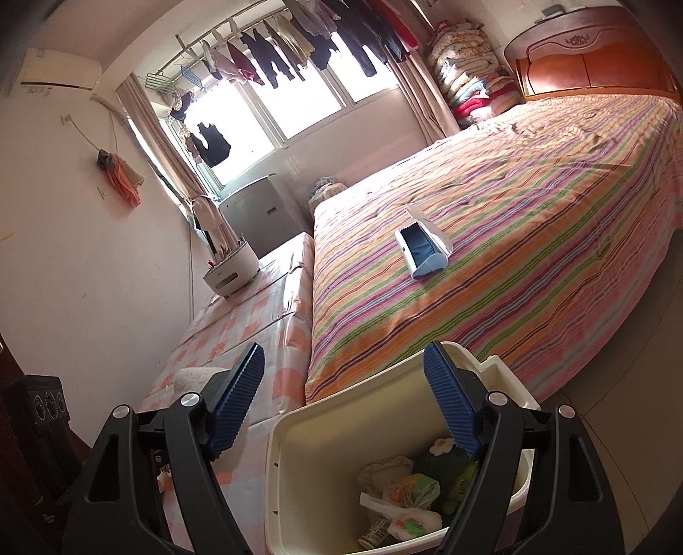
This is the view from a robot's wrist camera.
Measured from the camera, the spot at pixel <268, 325> sits behind the spot at pixel <229, 462> by 270 millimetres.
Measured from the camera, the spot at pixel <173, 179> sits behind the bin seen at <298, 470> by 1260 millimetres.
Measured from the camera, the spot at pixel <486, 322> sits behind the spot at pixel <214, 427> by 220 millimetres.
Measured from the camera, the spot at pixel <188, 178> sits behind the spot at pixel <272, 299> by 923 millimetres.
